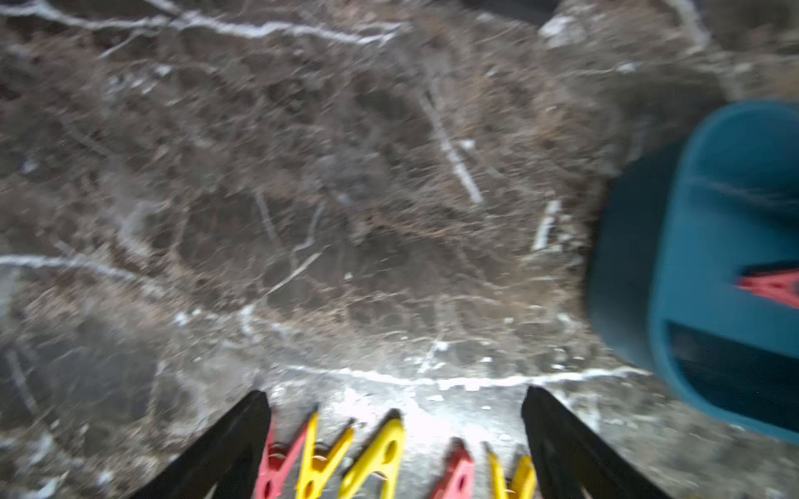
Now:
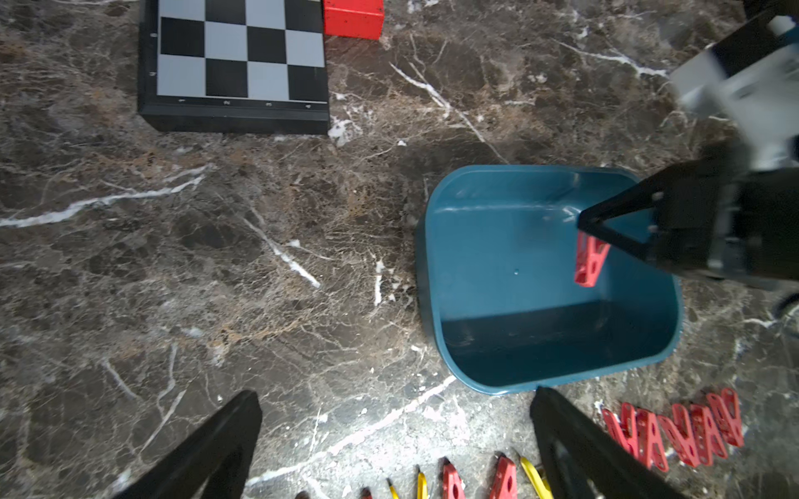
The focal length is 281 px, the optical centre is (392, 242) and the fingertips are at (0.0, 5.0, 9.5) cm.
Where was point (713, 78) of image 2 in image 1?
out of view
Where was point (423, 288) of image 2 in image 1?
[620, 255]
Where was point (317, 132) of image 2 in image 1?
[533, 20]
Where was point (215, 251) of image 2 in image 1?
[384, 122]
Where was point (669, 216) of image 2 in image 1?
out of view
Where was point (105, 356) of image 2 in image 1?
[260, 187]
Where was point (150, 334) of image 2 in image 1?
[303, 183]
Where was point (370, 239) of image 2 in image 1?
[553, 171]
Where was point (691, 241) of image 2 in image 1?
out of view
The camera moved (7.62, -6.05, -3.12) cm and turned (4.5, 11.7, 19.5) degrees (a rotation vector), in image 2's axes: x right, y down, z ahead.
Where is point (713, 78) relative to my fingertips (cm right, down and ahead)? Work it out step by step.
Match in image 1: out of view, so can't triangulate
Depth ≈ 17.4 cm
Right of the camera ≈ 20.0 cm
Down from the camera ≈ -9.6 cm
Offset = (right, down, depth) − fingertips = (20.0, -9.6, 17.4) − (0.0, 5.0, 9.5) = (20.0, -14.6, 7.9) cm
Between the fingers? no
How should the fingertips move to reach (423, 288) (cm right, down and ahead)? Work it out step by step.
Match in image 1: (620, 255)
Lens distortion: small
Without the rotation = (620, 255) rotated by (-4.5, -11.7, -19.5) degrees = (534, 216)
Parallax in x = 534 − 423 = 111 px
Pixels from centre = 534 − 392 = 142 px
Depth = (focal length × move right − pixels from centre × move ahead) / parallax = (281 × 7.62 − 142 × (-3.12)) / 111 = (2141.22 − (-443.04)) / 111 = 2584.26 / 111 = 23.3 cm
Right of the camera ≈ 2.6 cm
Down from the camera ≈ 3.5 cm
Offset = (right, down, depth) − fingertips = (2.6, 3.5, 23.3) − (0.0, 5.0, 9.5) = (2.6, -1.5, 13.8) cm
Between the fingers? no
